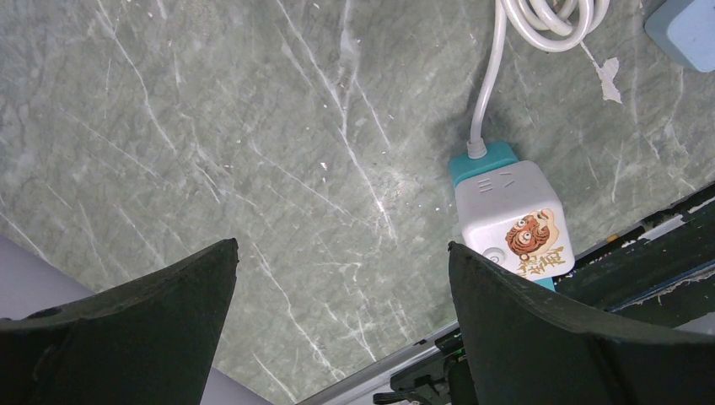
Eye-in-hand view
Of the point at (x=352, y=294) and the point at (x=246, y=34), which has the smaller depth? The closer one is the point at (x=246, y=34).
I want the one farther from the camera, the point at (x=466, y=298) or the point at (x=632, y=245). The point at (x=632, y=245) is deeper.
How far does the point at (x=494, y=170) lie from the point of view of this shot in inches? 9.8 inches from the camera.
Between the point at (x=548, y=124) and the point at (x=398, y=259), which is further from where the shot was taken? It's the point at (x=398, y=259).
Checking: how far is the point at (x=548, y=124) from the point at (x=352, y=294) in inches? approx 9.2 inches
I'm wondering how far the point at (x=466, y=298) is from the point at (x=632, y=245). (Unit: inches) About 10.8 inches.
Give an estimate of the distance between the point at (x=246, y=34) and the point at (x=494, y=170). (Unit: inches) roughly 7.8 inches
